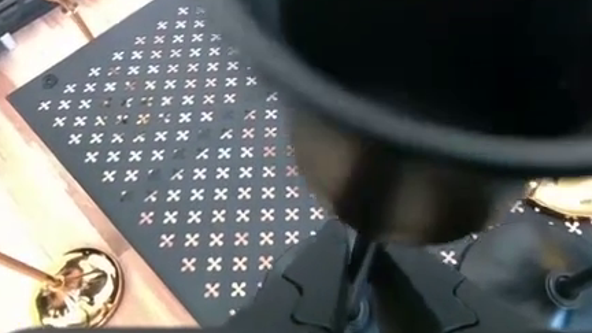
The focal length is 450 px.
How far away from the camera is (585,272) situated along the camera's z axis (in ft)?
0.450

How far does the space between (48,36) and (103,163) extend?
0.325m

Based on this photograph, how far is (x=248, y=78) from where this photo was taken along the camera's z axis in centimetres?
24.7

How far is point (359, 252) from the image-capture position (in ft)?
0.308

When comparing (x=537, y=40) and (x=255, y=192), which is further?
(x=255, y=192)

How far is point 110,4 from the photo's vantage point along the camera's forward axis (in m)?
0.497

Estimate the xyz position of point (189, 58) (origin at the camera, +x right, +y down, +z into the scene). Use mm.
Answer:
(-60, -62, 256)

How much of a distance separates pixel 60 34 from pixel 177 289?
1.287 feet

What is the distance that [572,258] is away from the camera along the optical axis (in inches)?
6.88

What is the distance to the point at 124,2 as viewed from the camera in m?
0.499

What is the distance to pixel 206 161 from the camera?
0.224 m

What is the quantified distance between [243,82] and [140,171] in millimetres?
72

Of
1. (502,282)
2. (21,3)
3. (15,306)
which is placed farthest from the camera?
(21,3)

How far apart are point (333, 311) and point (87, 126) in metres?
0.215

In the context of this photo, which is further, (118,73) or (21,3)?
(21,3)

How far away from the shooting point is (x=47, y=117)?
0.246 meters

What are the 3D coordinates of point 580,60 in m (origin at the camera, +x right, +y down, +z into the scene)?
(0.044, -0.016, 0.067)
